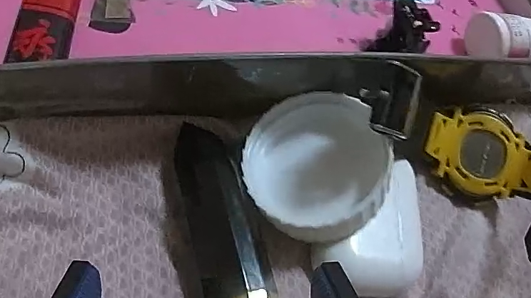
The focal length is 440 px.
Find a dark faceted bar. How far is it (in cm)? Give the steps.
Position in the image: (228, 259)
Opposite edges: (194, 261), (262, 247)
Apparent size = √((262 − 194)² + (261 − 247)²) = 69 px
Physical size ≈ 2.1 cm
Distance from the camera = focal length × physical size ÷ apparent size = 440 × 2.1 ÷ 69 = 13.4 cm
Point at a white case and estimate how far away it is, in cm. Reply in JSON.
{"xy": [382, 245], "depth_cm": 14.2}
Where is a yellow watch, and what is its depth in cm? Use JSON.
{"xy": [482, 152], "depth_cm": 16.5}
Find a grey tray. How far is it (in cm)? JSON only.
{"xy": [146, 88], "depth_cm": 13.5}
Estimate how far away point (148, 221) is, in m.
0.146
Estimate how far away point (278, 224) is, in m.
0.139
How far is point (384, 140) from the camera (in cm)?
13.5
